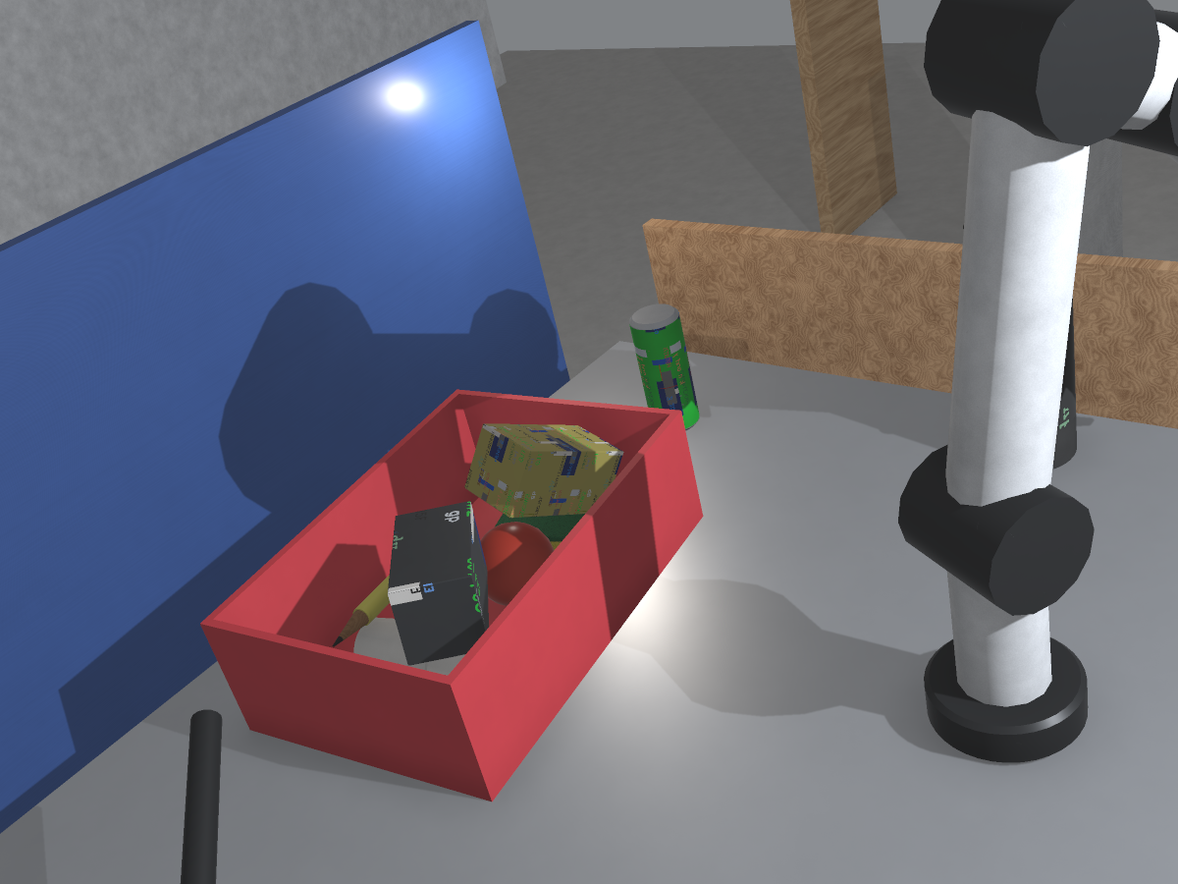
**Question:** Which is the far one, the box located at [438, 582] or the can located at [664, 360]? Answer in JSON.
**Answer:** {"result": "can"}

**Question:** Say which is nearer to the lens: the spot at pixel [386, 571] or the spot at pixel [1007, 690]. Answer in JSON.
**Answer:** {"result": "spot at pixel [1007, 690]"}

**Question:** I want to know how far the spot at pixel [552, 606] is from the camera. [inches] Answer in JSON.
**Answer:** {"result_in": 40.8}

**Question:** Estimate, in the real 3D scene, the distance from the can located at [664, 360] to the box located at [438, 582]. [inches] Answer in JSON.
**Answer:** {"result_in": 17.3}

